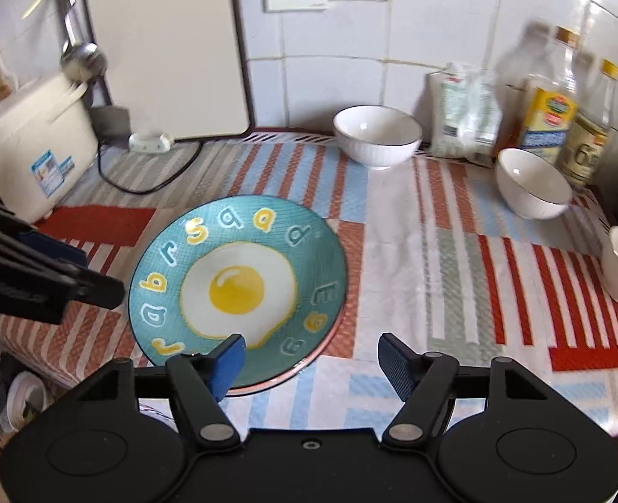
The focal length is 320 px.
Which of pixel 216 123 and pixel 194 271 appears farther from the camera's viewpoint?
pixel 216 123

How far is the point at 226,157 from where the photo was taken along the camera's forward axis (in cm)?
46.0

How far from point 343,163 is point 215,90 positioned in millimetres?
224

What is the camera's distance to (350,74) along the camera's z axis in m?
0.42

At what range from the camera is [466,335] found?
0.27 meters

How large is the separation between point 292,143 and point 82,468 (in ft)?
1.58

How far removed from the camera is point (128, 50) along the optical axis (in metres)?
0.38

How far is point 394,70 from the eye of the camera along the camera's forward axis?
40.3 cm

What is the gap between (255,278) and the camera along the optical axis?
291 mm

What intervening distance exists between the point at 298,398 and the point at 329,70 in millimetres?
431

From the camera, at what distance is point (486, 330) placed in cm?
26.8

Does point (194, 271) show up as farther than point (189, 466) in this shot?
Yes

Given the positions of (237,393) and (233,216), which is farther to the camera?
(233,216)

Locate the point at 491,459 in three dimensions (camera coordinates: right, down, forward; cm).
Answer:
(3.3, 3.7, 4.2)

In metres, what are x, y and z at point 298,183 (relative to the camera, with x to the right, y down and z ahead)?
(-0.014, -0.089, 0.410)

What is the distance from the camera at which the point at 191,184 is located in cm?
42.5

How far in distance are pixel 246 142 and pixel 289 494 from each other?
50.3 cm
